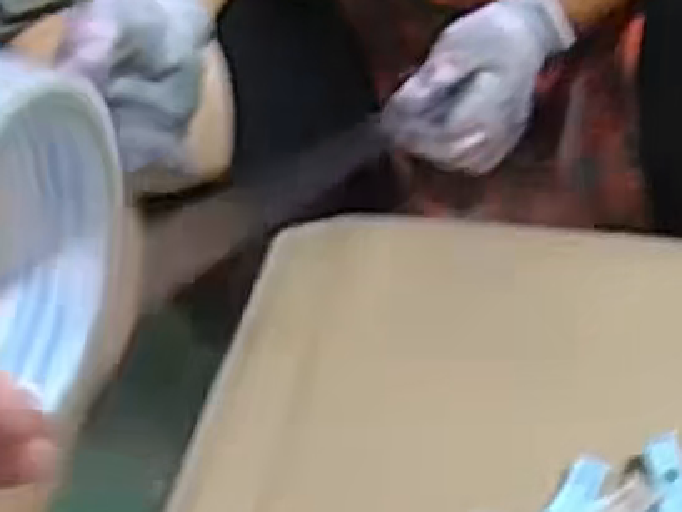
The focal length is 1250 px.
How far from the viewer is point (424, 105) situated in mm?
798

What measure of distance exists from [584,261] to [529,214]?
19.9 centimetres

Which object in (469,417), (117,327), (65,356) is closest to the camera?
(65,356)

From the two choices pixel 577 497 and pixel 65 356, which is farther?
pixel 577 497

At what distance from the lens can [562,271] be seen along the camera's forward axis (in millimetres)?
735

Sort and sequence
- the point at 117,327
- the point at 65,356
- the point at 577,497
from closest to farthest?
the point at 65,356, the point at 577,497, the point at 117,327

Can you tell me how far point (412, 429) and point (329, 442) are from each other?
4.9 cm

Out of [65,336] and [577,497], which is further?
[577,497]

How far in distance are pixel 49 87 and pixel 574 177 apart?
684 millimetres

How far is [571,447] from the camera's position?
0.672 metres

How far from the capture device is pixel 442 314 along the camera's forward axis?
2.349 ft

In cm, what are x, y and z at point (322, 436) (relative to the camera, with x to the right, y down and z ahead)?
(-0.9, 9.5, 66.9)

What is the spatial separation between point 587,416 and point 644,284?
91mm

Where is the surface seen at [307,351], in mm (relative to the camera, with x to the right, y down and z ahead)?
(-17, 53, 702)

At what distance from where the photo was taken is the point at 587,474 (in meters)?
0.601

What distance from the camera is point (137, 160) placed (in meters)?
0.659

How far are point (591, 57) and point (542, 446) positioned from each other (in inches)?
12.89

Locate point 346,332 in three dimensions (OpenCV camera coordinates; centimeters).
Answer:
(0.4, 4.3, 71.2)

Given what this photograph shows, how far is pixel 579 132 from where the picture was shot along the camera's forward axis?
2.944 ft

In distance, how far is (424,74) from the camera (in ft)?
2.628

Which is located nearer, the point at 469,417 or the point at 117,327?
the point at 469,417

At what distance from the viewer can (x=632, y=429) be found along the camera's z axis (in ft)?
2.193

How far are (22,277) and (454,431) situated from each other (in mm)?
409
